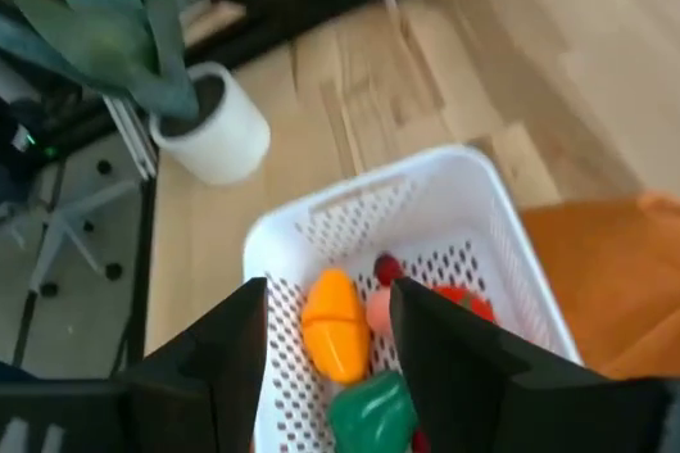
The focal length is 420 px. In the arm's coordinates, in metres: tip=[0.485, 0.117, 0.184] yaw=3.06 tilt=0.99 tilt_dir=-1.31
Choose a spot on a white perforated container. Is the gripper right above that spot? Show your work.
White perforated container: at (425, 209)
Going straight down, the gripper lands at: (455, 395)
Gap right in the image ≈ 0.009 m (measured in the arm's xy plane; from this camera angle, the point appears left of the landing spot)
Gap up in the image ≈ 0.103 m
Image right, in the arm's axes = (cos(yaw), sin(yaw)) = (cos(3.06), sin(3.06)) = (-0.997, 0.082)
Image up, in the arm's axes = (-sin(yaw), cos(yaw)) = (-0.082, -0.997)
Move = gap right × image right + gap up × image up = 0.009 × (-0.997, 0.082) + 0.103 × (-0.082, -0.997) = (-0.017, -0.102) m
Goal = tip + move = (0.485, 0.117) + (-0.017, -0.102) = (0.468, 0.015) m
Distance to move = √((-0.017)² + (-0.102)²) = 0.103 m
Lined up (within 0.02 m)? 0.103 ≥ 0.02, so no
